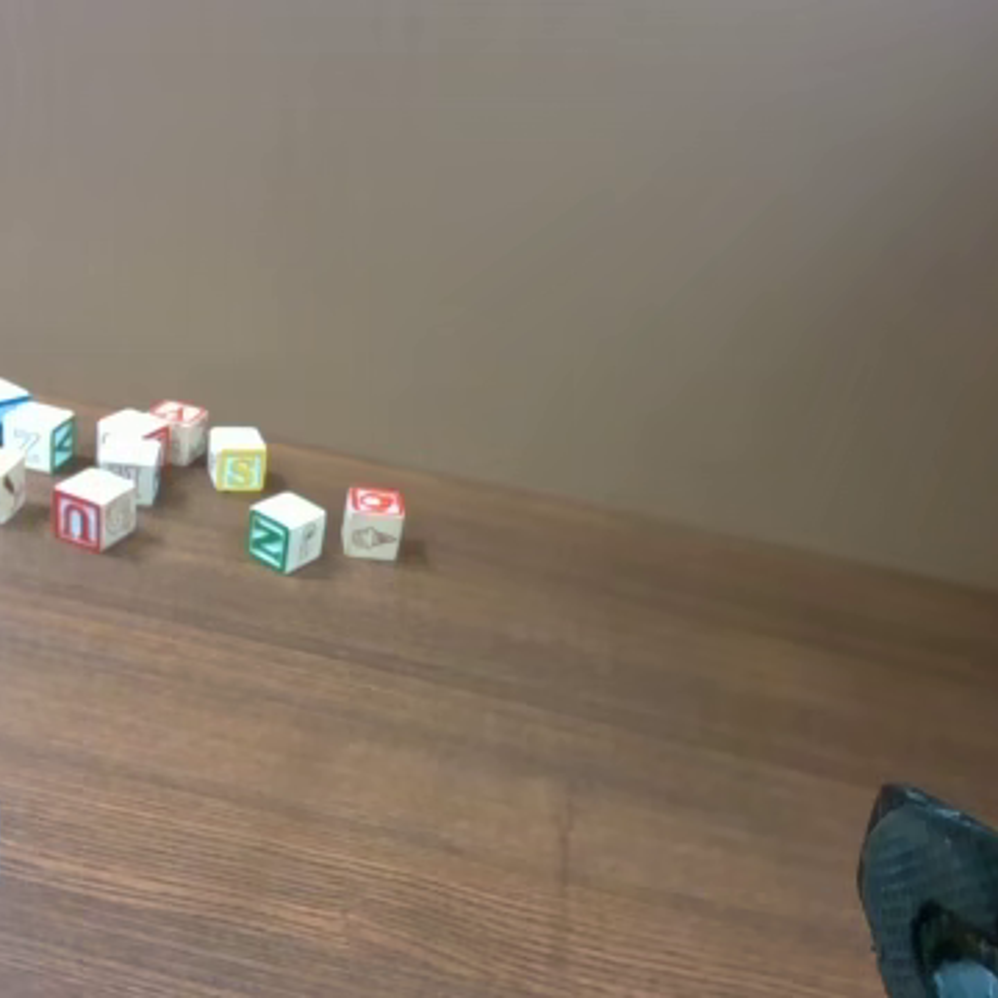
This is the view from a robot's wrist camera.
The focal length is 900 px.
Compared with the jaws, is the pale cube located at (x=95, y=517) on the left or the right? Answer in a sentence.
To line up with the pale cube located at (x=95, y=517), the gripper must shift left.
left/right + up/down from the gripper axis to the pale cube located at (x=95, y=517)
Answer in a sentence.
The sideways and vertical offset from the gripper's axis to the pale cube located at (x=95, y=517) is 17.1 cm left and 12.6 cm down.
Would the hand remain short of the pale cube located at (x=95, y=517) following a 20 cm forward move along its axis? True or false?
true
